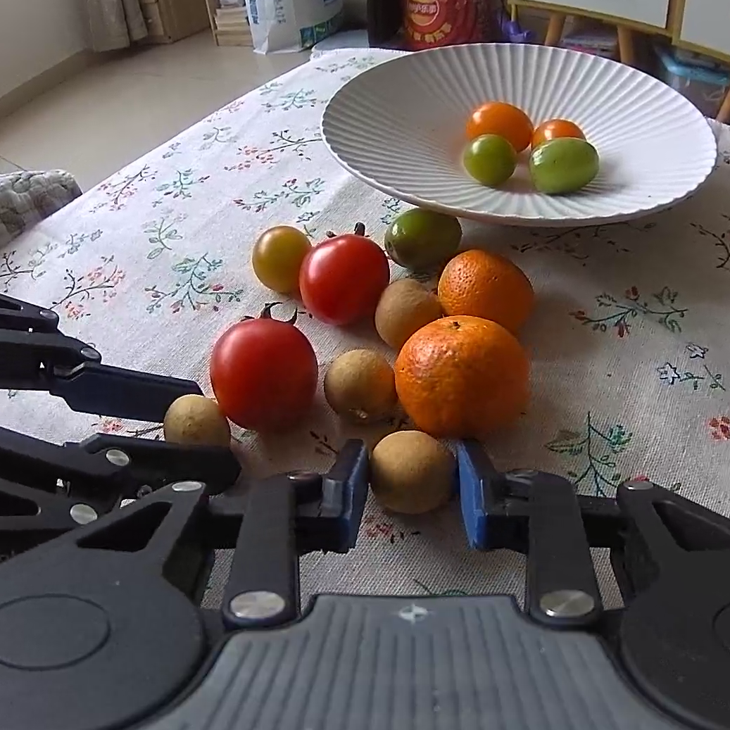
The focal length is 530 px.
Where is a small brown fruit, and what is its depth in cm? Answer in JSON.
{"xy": [409, 462], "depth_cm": 14.3}
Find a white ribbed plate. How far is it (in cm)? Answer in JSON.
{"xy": [393, 126], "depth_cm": 27.5}
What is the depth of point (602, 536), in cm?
8.8
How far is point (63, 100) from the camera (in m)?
1.462
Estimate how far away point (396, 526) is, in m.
0.153
